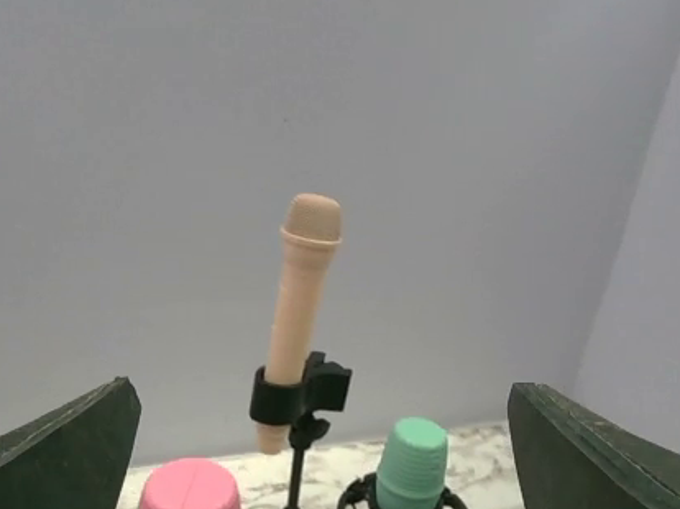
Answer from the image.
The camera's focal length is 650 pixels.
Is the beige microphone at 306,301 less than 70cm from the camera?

yes

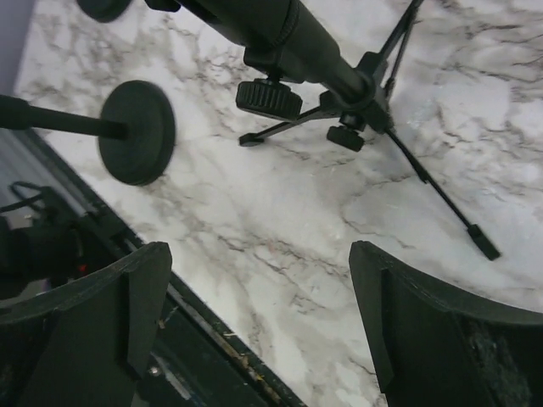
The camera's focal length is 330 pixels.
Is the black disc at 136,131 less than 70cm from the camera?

yes

